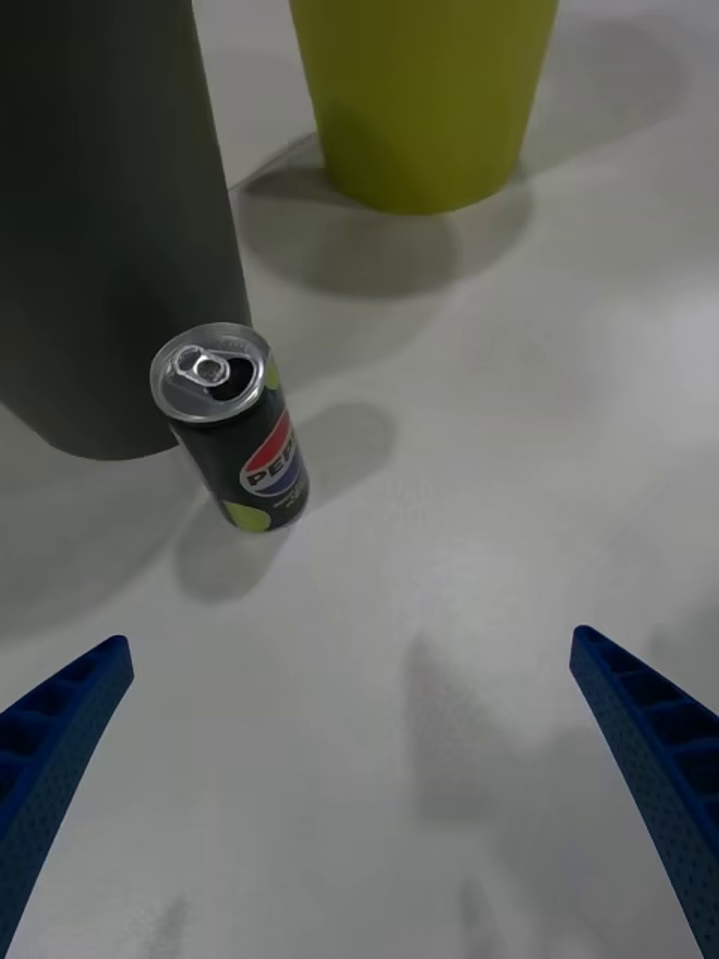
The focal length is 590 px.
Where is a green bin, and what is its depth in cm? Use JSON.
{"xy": [420, 98], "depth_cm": 36.4}
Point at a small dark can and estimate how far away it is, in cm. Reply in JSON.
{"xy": [235, 429], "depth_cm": 24.0}
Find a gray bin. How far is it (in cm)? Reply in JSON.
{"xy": [105, 225], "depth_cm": 22.5}
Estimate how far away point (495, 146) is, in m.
0.407
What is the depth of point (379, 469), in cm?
33.3
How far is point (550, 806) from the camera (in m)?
0.244
